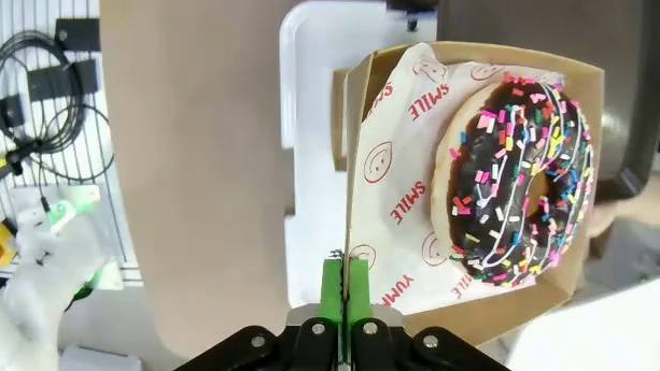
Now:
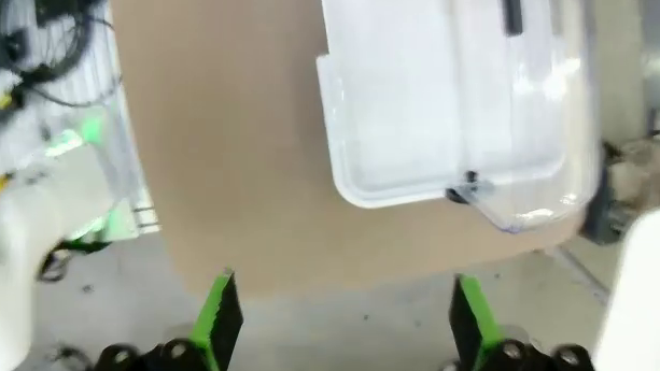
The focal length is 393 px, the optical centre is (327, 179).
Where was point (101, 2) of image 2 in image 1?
[94, 91]
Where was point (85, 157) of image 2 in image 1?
[79, 225]
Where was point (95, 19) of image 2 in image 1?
[87, 106]
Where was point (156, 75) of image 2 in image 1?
[152, 200]
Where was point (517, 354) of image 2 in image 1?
on the gripper
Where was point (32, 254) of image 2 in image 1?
[52, 327]
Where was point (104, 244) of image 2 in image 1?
[91, 290]
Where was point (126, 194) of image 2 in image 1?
[114, 254]
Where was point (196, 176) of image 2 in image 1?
[182, 275]
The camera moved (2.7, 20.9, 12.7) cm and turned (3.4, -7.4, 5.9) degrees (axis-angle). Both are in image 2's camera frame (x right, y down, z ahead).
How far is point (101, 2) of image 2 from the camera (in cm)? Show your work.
Match in image 1: (94, 91)
Lens distortion: too large to triangulate
Estimated depth ~ 51.7 cm
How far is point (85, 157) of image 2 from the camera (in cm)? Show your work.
Match in image 1: (79, 225)
Lens distortion: too large to triangulate
Estimated depth ~ 54.8 cm
